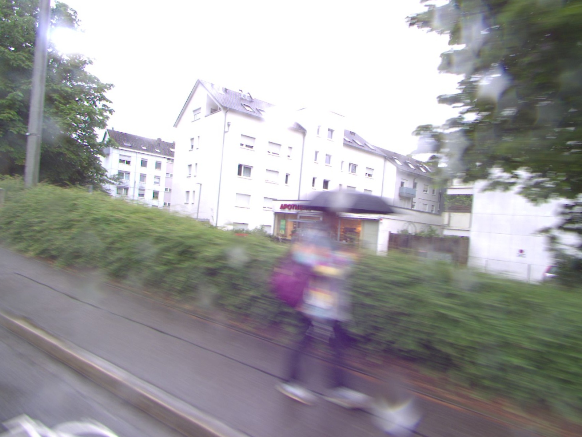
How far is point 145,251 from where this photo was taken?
578 cm

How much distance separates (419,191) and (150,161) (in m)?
49.0

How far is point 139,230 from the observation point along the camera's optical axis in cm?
585

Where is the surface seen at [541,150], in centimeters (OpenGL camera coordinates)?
(308, 80, -434)

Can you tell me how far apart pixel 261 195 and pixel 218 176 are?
5277mm

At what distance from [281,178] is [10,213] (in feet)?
105

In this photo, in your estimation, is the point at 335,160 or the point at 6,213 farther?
the point at 335,160

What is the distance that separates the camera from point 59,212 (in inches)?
293

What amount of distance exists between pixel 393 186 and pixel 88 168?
37180 mm

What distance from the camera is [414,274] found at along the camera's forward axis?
379 centimetres

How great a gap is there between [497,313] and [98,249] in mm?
6003

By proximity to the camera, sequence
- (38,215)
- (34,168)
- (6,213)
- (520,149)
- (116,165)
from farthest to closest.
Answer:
(116,165) > (34,168) > (6,213) > (38,215) > (520,149)

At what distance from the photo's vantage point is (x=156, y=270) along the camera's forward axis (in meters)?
5.43

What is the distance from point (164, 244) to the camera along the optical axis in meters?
5.46

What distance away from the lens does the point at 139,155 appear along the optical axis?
223ft

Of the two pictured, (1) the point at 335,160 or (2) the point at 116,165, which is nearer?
(1) the point at 335,160

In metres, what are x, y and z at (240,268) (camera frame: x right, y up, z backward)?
(-0.65, -0.64, -4.72)

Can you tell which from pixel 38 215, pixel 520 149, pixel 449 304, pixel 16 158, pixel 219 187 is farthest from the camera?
pixel 219 187

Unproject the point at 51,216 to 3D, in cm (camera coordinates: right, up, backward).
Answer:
(-487, 4, -747)

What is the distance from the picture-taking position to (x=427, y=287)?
3.68 metres

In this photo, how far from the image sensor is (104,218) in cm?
667

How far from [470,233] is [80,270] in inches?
899
